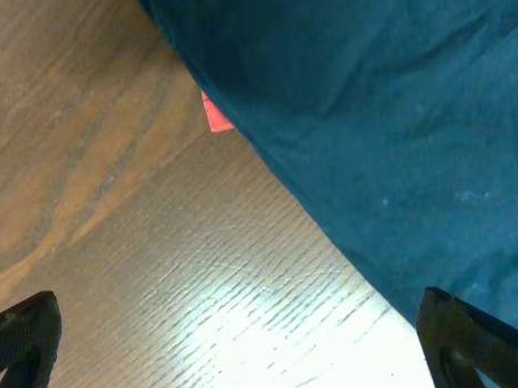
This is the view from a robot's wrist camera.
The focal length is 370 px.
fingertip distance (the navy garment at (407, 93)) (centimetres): 16.8
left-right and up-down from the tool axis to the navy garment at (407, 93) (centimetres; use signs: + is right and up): 9.5, 3.5
